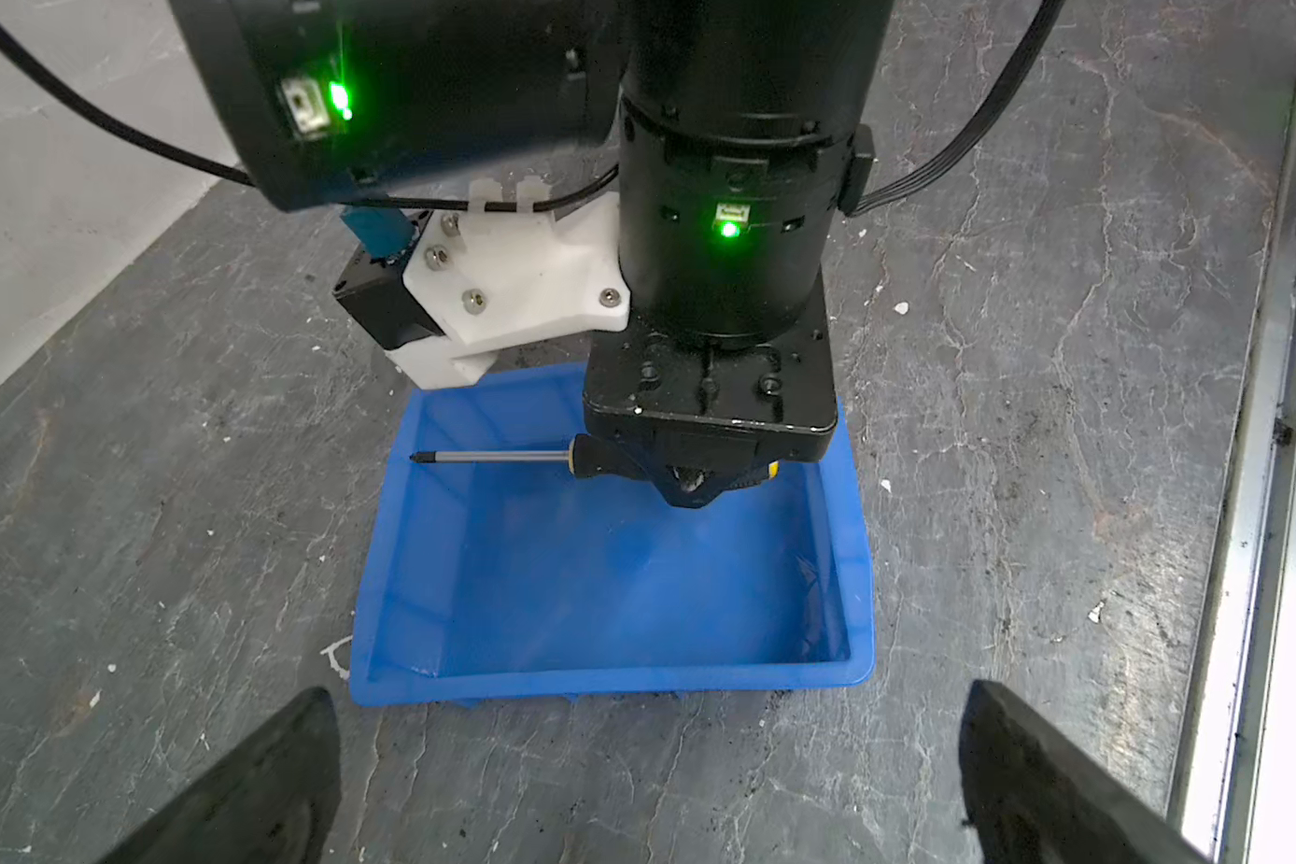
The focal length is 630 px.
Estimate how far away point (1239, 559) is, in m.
0.259
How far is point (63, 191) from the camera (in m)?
0.481
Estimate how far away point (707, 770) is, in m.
0.257
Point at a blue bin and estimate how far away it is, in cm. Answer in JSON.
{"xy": [542, 585], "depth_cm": 30.8}
